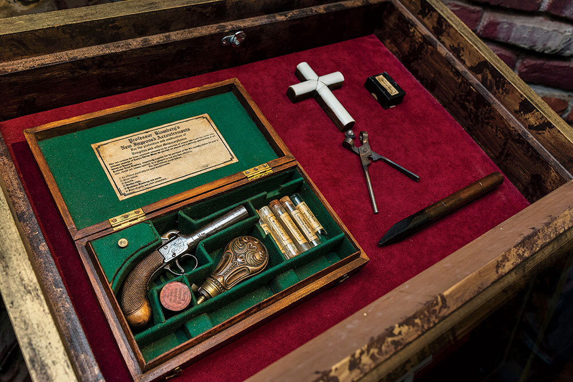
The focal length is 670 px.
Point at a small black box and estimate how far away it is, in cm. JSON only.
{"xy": [384, 90], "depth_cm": 88.4}
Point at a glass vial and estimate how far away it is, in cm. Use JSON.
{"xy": [278, 232], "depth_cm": 73.4}
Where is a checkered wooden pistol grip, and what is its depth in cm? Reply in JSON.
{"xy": [139, 290], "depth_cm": 65.0}
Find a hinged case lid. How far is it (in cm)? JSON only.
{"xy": [125, 122], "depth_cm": 76.0}
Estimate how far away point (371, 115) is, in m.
0.884
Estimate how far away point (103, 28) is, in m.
0.738
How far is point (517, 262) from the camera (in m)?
0.624
